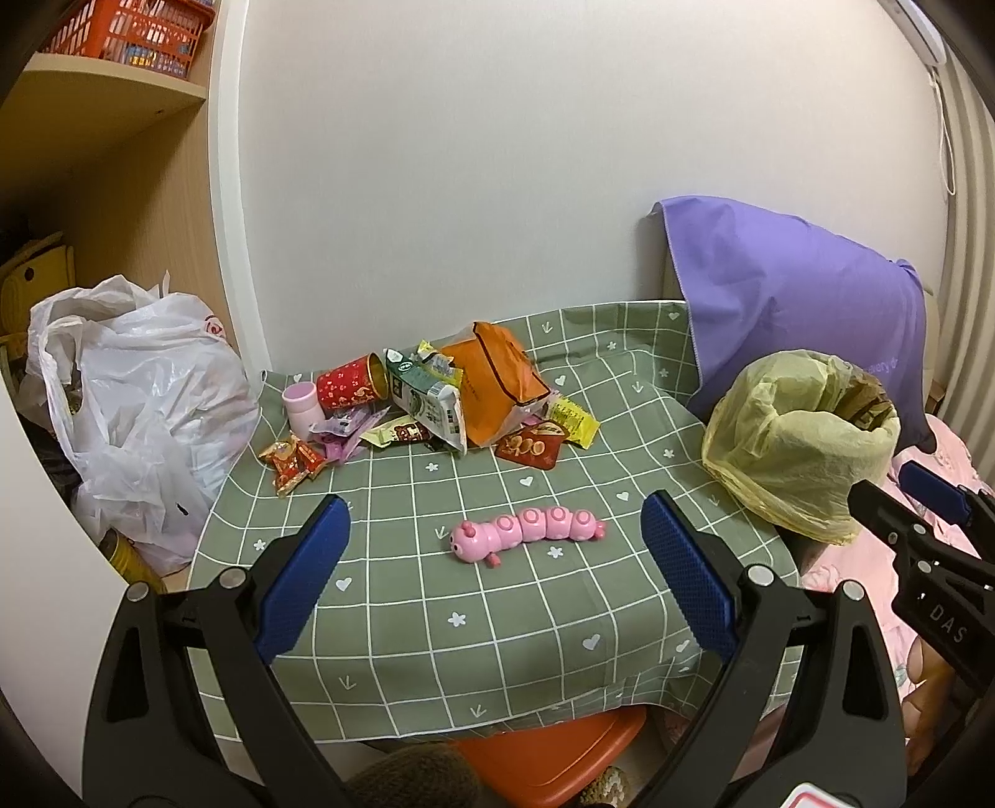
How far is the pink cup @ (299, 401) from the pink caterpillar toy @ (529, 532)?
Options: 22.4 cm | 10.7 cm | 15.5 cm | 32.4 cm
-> 32.4 cm
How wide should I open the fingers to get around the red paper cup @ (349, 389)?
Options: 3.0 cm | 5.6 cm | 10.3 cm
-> 5.6 cm
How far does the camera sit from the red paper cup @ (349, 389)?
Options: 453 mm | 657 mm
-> 453 mm
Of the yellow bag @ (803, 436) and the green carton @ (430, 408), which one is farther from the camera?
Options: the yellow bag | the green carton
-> the green carton
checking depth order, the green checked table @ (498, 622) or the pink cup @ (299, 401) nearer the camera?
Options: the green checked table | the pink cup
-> the green checked table
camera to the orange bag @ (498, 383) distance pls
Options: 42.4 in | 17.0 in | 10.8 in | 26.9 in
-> 17.0 in
